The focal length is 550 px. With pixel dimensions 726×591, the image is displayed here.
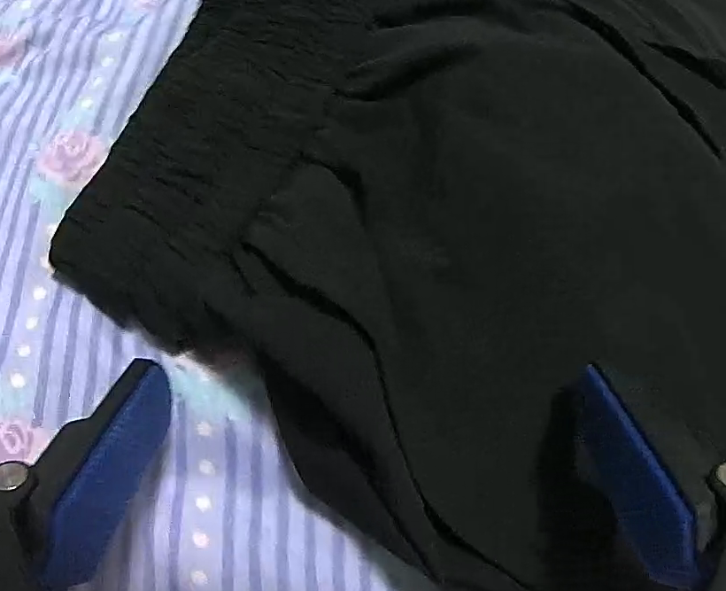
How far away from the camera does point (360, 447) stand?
10.9 cm

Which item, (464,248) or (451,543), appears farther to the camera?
(464,248)

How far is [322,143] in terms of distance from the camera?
0.144 m

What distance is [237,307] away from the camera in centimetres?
11.8

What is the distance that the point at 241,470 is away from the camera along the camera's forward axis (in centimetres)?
12.3

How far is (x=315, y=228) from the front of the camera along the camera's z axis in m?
0.131

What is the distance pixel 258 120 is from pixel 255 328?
0.063 meters

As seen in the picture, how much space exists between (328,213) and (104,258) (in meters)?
0.059

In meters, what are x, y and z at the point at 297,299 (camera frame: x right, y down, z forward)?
(-0.014, 0.001, 0.121)

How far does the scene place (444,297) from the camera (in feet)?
0.420

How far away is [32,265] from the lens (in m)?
0.127

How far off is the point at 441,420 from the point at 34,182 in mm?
126

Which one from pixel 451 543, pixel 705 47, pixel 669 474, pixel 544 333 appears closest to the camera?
pixel 669 474

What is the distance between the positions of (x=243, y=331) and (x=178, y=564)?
57mm

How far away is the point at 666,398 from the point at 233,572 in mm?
115

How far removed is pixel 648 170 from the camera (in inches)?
5.81

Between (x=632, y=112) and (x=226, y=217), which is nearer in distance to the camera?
(x=226, y=217)

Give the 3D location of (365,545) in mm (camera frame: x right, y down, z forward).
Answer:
(0, 60, 121)

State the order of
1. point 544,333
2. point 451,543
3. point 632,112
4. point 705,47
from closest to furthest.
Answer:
point 451,543 → point 544,333 → point 632,112 → point 705,47

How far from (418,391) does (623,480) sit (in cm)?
4.8

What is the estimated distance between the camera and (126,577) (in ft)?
0.346

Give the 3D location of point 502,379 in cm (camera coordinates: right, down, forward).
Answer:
(3.2, 2.0, 12.2)
